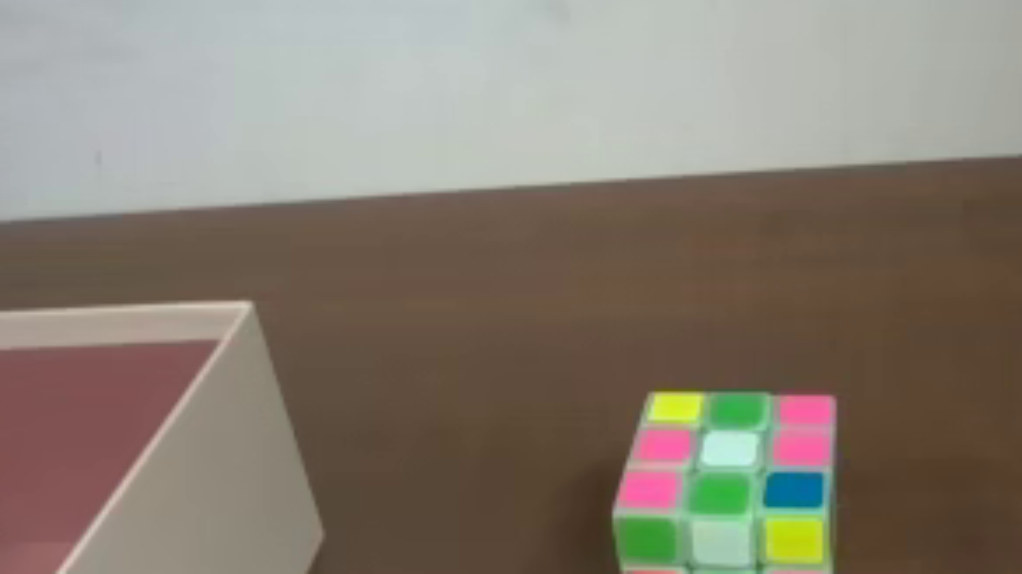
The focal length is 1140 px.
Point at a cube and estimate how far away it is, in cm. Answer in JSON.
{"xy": [726, 502], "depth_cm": 29.7}
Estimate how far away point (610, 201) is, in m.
0.611
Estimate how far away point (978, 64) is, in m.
0.601
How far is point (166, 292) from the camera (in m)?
0.554
